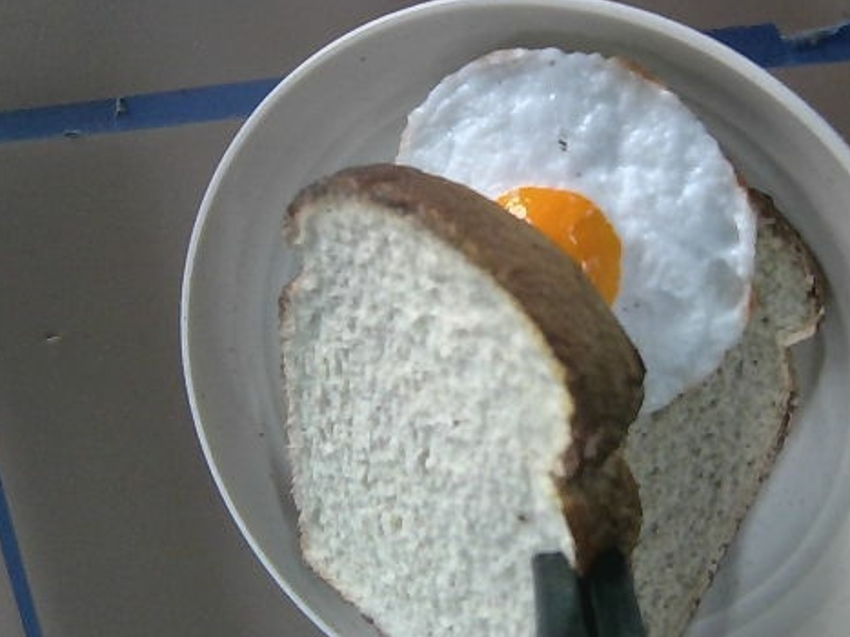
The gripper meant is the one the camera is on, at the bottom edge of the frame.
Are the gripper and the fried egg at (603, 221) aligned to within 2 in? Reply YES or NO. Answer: NO
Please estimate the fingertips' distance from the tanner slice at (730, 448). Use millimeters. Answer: roughly 63 mm
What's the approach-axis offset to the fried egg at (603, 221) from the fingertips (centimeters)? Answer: roughly 4 cm
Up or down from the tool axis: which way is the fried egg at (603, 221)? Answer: up
